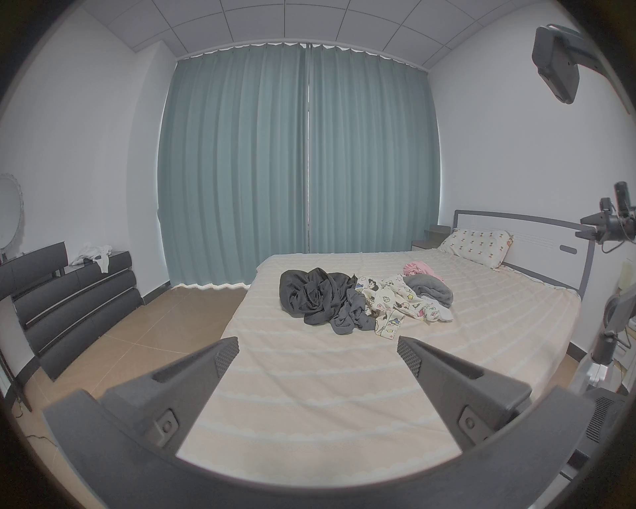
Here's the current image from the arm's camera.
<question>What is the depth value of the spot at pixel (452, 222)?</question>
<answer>5.5ft</answer>
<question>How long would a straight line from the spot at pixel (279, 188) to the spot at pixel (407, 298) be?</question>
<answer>4.9ft</answer>
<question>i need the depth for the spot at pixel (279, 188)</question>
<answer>5.3ft</answer>
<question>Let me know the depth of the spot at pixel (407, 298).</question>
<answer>2.0ft</answer>
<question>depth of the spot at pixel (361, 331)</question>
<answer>1.6ft</answer>
